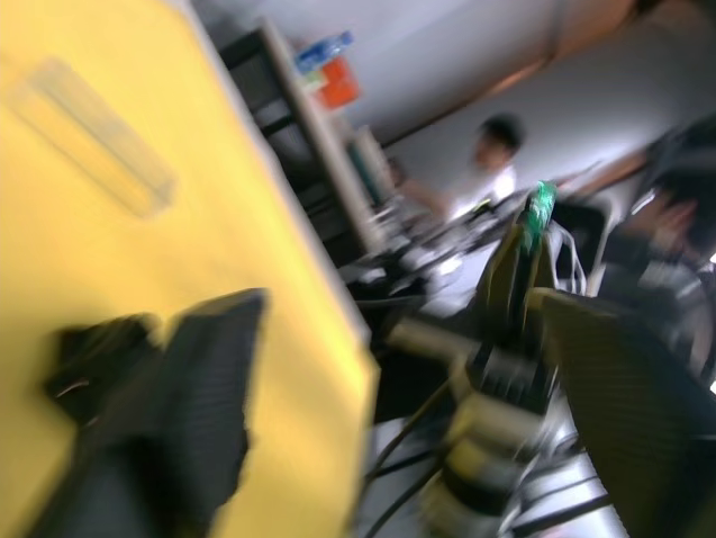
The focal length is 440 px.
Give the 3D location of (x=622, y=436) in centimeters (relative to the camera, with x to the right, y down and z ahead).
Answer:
(4.4, 2.8, 7.2)

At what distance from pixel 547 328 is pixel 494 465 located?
166 millimetres

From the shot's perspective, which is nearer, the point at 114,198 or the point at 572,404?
the point at 572,404

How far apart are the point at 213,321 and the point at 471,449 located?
0.20 metres

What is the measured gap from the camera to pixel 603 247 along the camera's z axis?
0.23m

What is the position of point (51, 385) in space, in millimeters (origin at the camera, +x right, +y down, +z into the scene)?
(-116, 44, 165)

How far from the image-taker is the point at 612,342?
0.248 ft

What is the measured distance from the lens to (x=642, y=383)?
6.8cm

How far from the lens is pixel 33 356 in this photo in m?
0.17

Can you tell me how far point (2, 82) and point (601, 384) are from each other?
286 millimetres

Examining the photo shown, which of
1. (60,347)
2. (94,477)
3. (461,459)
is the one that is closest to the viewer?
(94,477)

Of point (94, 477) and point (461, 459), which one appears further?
point (461, 459)

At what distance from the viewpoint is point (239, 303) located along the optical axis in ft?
0.29

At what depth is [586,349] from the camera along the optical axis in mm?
83

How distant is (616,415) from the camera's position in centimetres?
7.4

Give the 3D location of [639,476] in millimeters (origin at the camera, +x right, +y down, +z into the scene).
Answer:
(45, 33, 70)

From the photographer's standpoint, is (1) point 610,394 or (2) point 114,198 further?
(2) point 114,198

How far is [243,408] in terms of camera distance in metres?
0.08

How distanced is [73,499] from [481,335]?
177mm

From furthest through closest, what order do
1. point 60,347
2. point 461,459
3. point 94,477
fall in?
point 461,459 > point 60,347 > point 94,477

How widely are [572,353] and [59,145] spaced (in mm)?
264

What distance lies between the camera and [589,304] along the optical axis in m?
0.09
